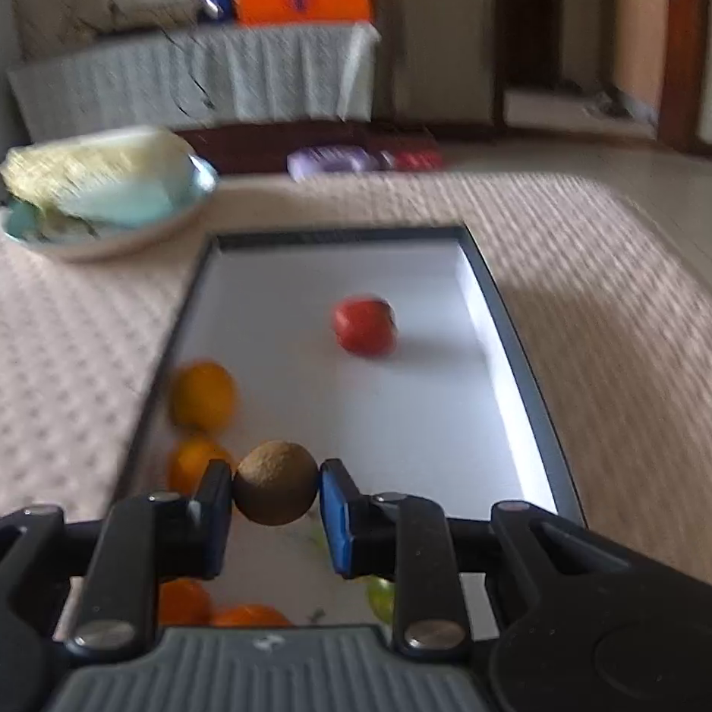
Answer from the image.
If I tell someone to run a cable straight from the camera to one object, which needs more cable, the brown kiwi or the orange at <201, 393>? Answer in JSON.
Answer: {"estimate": "the orange"}
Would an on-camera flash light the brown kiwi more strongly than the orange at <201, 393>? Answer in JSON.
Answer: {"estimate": "yes"}
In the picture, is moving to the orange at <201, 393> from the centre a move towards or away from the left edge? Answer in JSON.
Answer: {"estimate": "towards"}
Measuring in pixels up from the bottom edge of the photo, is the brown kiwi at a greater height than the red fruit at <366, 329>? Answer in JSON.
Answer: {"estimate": "no"}
